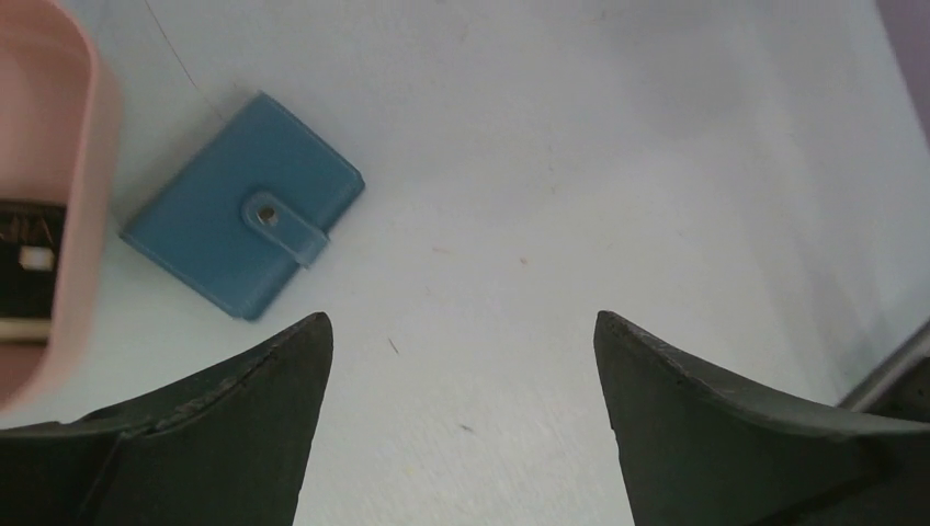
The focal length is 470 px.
**how much do we shift the wrist sideways to center the fingers on the pink tray at <59, 88>
(1) right by 20 centimetres
(2) left by 20 centimetres**
2

**Must the jaws be moved left so they line up with the blue card holder at <234, 225>?
(1) No
(2) Yes**
2

**Estimate how far from the lens the blue card holder at <234, 225> is.
(1) 39 centimetres
(2) 24 centimetres**
2

**29 centimetres forward along the gripper axis — would that still leave it short of the pink tray at <59, 88>?
(1) No
(2) Yes**
1

